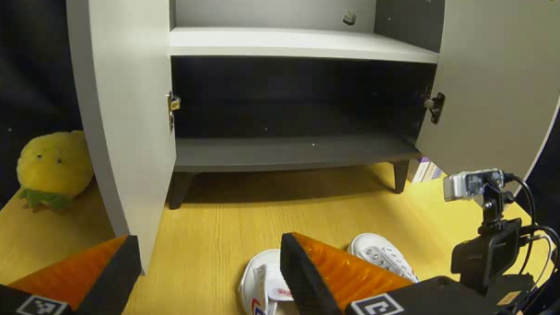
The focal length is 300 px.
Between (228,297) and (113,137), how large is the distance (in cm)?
31.5

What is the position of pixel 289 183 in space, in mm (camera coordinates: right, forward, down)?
(22, 612, 62)

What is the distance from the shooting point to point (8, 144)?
677mm

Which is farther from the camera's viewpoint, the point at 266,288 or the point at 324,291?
the point at 266,288

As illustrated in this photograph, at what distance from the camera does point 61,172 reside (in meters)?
0.43

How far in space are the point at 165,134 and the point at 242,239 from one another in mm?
237

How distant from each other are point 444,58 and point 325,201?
0.37 meters

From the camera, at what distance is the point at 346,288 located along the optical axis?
0.348 ft

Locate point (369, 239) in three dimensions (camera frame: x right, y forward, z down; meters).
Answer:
(0.143, 0.428, 0.147)

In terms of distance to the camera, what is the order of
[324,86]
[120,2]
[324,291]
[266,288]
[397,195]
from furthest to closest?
[324,86]
[397,195]
[266,288]
[120,2]
[324,291]

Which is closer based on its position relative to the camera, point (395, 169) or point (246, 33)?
point (246, 33)

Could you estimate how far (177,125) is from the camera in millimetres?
537

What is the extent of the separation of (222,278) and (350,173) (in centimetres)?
38.7

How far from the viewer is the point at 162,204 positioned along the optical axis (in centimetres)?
34.1

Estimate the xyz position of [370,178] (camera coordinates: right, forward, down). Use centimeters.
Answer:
(20.7, 64.9, 5.9)

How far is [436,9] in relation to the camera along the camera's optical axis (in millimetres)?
421

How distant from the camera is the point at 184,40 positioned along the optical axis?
37.8 centimetres

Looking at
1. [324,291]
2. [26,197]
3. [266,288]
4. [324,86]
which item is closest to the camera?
[324,291]

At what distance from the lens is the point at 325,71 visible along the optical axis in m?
0.68

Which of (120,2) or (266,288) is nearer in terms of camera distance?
(120,2)

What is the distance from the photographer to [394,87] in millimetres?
603

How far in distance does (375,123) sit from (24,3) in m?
0.98

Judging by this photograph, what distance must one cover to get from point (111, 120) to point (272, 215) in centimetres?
40.1
